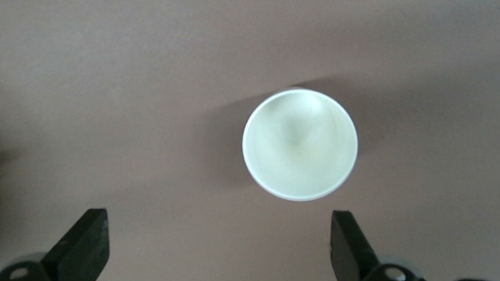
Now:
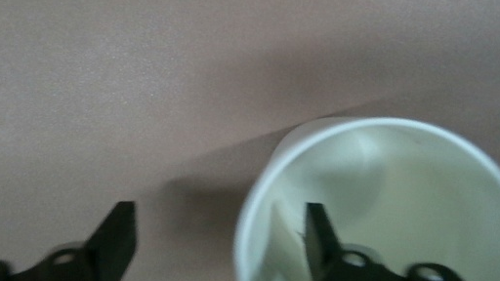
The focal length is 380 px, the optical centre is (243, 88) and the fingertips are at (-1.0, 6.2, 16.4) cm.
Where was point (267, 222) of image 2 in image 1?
[252, 142]
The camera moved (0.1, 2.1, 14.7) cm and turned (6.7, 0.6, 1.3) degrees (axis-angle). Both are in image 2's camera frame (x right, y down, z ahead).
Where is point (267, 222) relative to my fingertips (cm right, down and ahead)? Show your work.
In image 1: (252, 142)
Lens distortion: small, but there's too little parallax to triangulate reliably
Depth by eye ~ 16.3 cm
Right of the camera = (x - centre x) * depth / focal length = (267 - 243) * 16.3 / 380 = 1.0 cm
Down from the camera = (y - centre y) * depth / focal length = (222 - 88) * 16.3 / 380 = 5.7 cm
Offset = (right, down, depth) - fingertips = (1.0, 5.7, 16.3) - (-1.0, 6.2, 16.4) = (2.0, -0.5, -0.1) cm
Between the fingers? maybe
